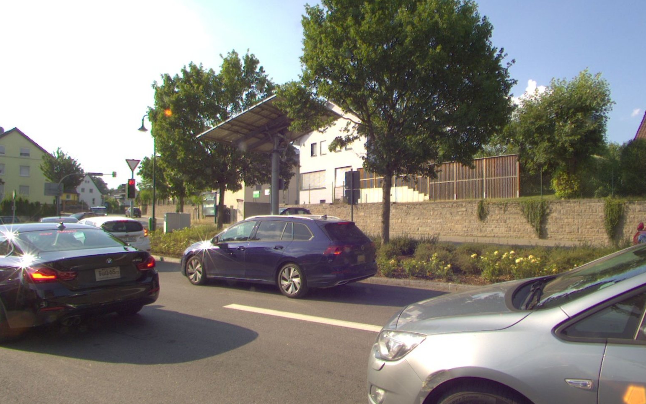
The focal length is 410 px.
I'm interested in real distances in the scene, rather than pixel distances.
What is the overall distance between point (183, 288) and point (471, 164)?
29.2ft

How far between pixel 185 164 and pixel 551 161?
1756 cm

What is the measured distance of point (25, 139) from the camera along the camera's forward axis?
6137cm

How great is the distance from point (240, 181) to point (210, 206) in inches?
1332

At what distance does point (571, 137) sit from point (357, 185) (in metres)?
11.4

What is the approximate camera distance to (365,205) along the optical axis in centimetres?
3029

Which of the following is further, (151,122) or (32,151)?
(32,151)

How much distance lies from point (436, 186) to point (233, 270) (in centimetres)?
2224

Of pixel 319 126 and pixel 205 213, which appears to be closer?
pixel 319 126

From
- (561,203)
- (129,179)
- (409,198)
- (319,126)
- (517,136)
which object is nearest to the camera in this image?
(319,126)

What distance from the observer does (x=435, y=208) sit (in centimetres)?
2560

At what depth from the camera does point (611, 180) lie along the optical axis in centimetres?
1953

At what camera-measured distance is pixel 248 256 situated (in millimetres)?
7976

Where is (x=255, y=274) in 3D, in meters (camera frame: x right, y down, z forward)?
(-1.28, 1.33, 7.87)

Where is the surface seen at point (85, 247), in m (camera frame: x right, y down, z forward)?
(-3.06, 0.57, 5.38)

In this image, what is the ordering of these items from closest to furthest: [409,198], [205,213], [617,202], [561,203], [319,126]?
[319,126] → [617,202] → [561,203] → [409,198] → [205,213]

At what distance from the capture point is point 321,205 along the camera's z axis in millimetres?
34357

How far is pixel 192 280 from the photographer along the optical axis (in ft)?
29.6

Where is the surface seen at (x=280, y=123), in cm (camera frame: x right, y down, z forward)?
(-154, -273, 1498)

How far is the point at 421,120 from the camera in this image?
32.2 feet

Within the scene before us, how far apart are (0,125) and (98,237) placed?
7486 centimetres

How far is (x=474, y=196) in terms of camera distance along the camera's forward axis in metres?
26.0

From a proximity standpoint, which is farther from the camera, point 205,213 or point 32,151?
point 32,151
